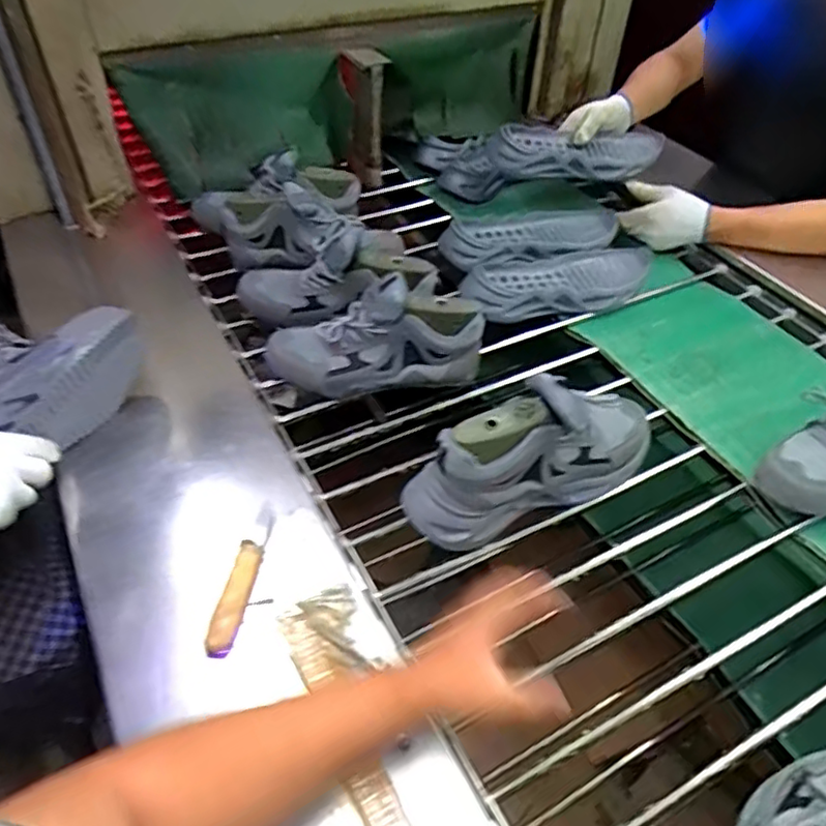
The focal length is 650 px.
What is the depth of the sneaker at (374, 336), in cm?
87.7
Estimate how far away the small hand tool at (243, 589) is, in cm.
63.5
